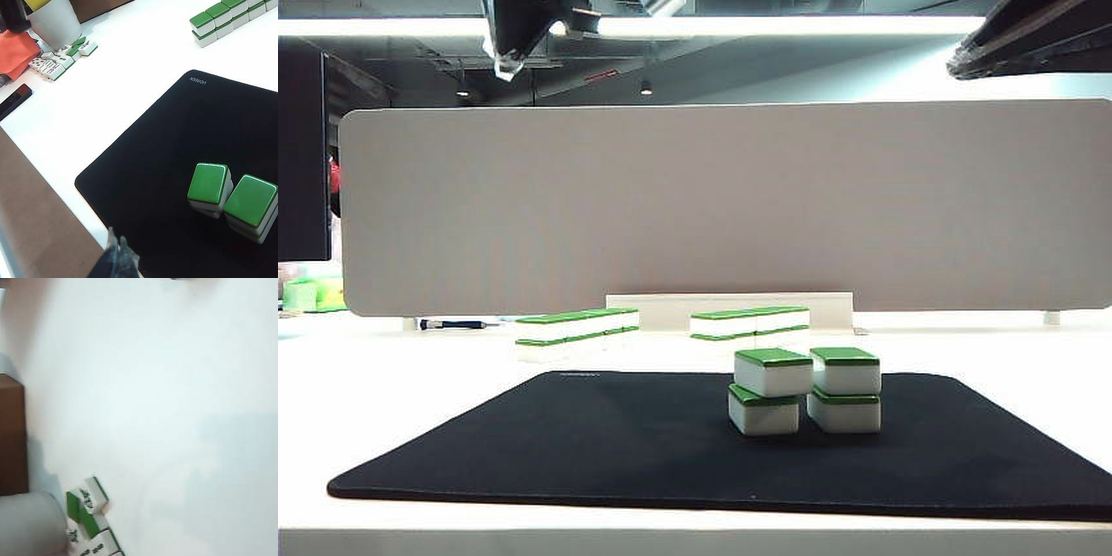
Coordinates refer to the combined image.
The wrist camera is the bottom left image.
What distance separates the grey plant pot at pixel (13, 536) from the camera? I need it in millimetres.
I'd estimate 575 millimetres.
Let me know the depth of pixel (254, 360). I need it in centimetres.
33.1 centimetres.
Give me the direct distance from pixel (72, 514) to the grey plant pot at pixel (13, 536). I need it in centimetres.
Close to 9.4 centimetres.
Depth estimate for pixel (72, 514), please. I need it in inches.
Around 23.4 inches.
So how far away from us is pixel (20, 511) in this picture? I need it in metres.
0.610 metres or so.
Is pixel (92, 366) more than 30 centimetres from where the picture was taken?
yes
